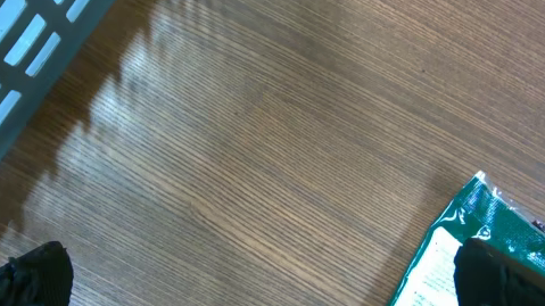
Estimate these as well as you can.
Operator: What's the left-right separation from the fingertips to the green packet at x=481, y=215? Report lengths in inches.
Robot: right by 6 inches
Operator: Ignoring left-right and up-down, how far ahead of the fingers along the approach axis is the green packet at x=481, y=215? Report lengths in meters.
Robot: roughly 0.13 meters
